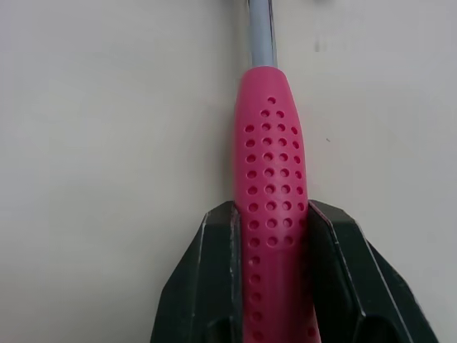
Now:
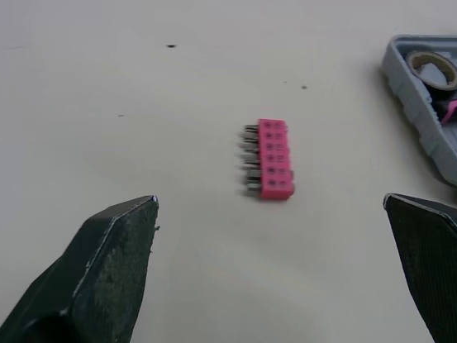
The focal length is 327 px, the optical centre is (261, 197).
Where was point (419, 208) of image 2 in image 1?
on the gripper
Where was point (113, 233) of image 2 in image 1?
on the gripper
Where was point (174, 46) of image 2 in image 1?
out of view
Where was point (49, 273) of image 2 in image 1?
on the gripper
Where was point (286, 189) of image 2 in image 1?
out of view
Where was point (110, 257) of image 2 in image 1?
on the gripper
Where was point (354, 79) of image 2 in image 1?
out of view
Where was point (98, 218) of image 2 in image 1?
on the gripper
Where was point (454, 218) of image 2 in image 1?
on the gripper
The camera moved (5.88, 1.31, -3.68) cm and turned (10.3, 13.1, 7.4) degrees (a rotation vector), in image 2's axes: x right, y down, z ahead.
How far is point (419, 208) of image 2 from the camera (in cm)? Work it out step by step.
Match in image 1: it moves with the camera, so can't triangulate
Depth by eye ≈ 8.1 cm
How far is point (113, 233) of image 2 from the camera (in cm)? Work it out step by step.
Match in image 1: it moves with the camera, so can't triangulate
Depth by eye ≈ 6.8 cm
